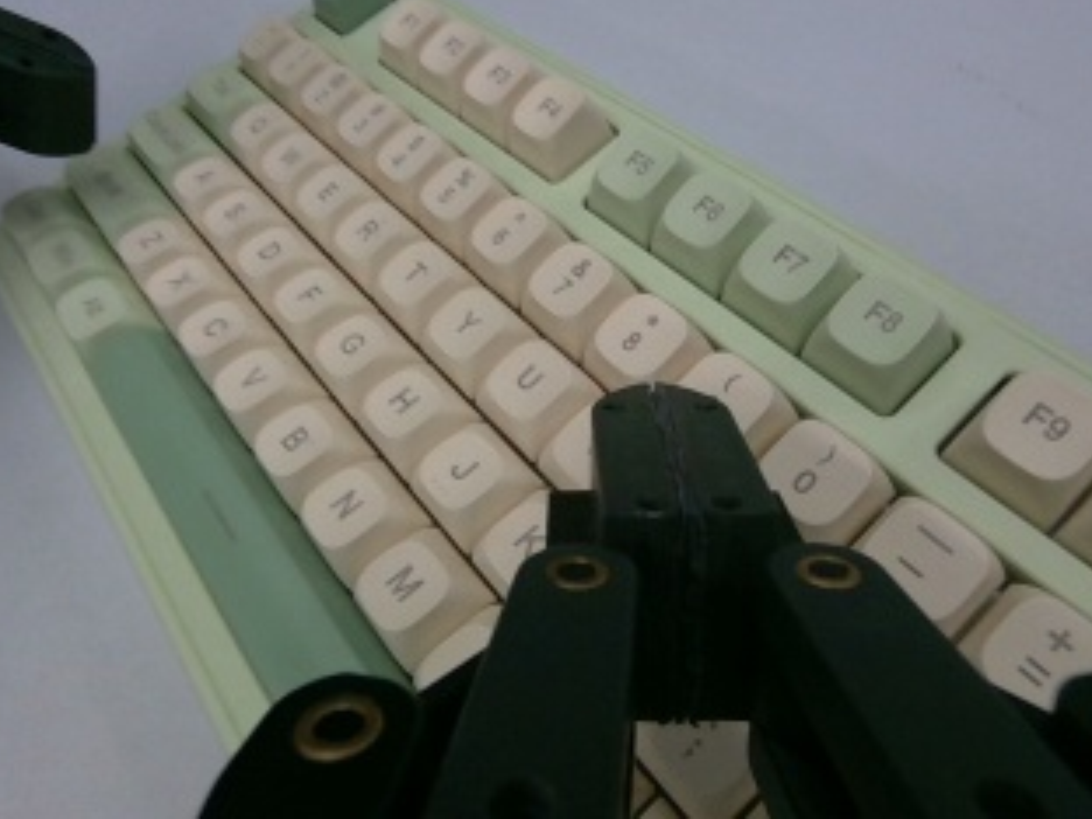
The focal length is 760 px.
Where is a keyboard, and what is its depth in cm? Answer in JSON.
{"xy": [400, 243], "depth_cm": 16.0}
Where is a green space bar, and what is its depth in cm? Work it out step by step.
Pixel: (306, 638)
Opposite edges: (187, 551), (274, 492)
Size in the image = sqrt((274 - 187)**2 + (551 - 492)**2) = 105 px
Actual size ~ 1.8 cm
Distance = focal length * actual size / size in the image = 760 * 1.8 / 105 = 13.0 cm
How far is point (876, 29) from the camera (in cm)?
21.9
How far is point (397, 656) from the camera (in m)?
0.117
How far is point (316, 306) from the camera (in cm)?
15.6
